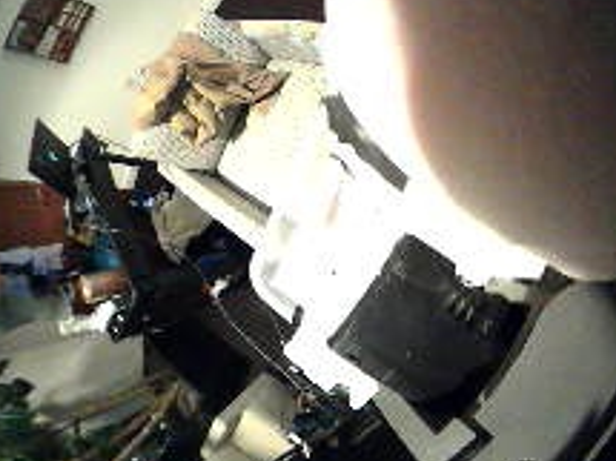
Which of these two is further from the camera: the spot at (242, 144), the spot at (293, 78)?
The spot at (242, 144)
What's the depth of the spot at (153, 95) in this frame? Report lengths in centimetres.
50.3 centimeters
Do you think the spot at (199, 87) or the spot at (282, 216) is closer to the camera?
The spot at (282, 216)
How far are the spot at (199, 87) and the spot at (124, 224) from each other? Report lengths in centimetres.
58.8 centimeters
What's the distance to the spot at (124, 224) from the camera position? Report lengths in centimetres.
64.5 centimeters
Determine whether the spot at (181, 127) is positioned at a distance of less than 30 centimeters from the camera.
No
